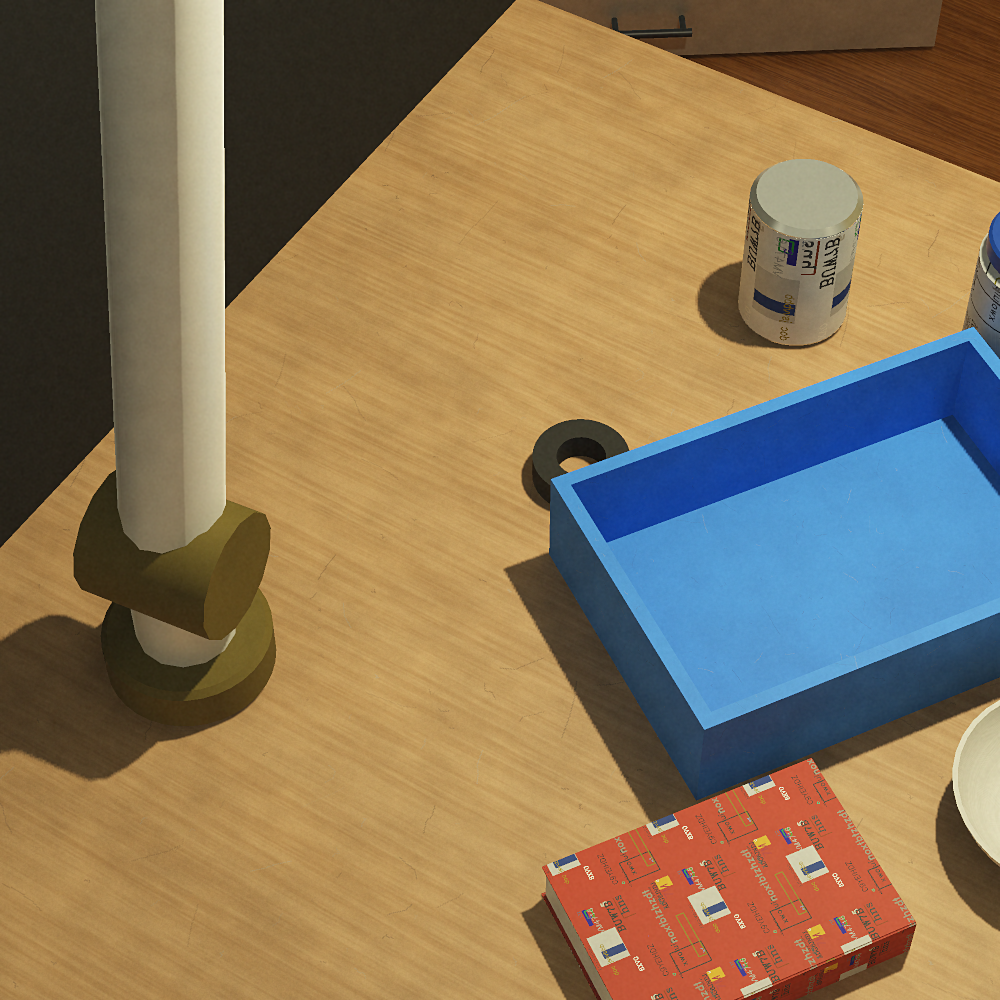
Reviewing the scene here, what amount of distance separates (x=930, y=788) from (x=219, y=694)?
42.2 centimetres

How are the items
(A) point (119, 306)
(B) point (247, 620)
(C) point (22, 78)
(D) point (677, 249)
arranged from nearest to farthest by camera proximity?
1. (A) point (119, 306)
2. (C) point (22, 78)
3. (B) point (247, 620)
4. (D) point (677, 249)

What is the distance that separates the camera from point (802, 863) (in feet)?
4.386

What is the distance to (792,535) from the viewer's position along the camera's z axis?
151.8 centimetres

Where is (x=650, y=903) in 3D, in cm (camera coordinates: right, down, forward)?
(8.3, 22.3, 132.1)

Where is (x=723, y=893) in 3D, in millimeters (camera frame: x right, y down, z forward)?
(124, 218, 1325)

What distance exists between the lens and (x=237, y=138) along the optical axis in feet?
5.129

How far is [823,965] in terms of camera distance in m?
1.300

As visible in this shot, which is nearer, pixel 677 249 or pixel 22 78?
pixel 22 78

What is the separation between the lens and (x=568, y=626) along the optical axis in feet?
4.848

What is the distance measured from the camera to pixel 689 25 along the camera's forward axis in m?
3.081

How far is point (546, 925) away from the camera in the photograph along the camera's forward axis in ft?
4.422

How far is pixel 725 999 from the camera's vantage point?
128.5cm

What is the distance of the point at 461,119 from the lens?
1.767m

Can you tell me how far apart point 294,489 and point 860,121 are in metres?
1.697

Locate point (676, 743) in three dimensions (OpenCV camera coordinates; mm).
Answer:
(103, 142, 1397)

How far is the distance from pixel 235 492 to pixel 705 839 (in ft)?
1.312

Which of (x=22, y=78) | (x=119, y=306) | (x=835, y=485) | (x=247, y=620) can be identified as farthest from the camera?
(x=835, y=485)

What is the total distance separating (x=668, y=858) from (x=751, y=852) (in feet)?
0.154

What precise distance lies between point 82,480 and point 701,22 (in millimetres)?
1724

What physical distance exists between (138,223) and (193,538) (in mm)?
216

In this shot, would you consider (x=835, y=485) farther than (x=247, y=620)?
Yes
